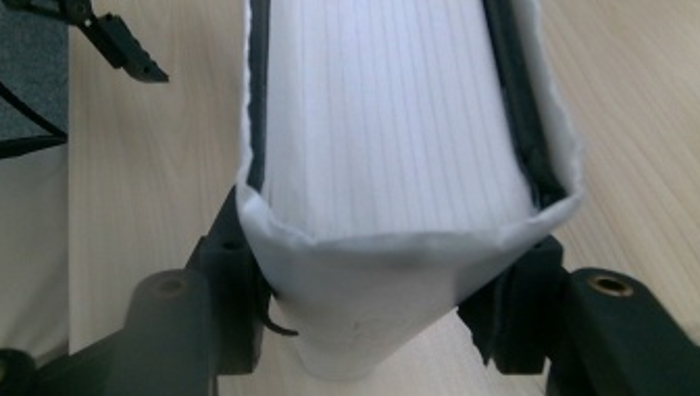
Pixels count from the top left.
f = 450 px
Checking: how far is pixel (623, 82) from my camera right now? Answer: I'd estimate 33.3 cm.
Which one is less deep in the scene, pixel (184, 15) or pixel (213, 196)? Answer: It's pixel (213, 196).
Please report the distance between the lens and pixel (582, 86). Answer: About 33.0 cm from the camera.
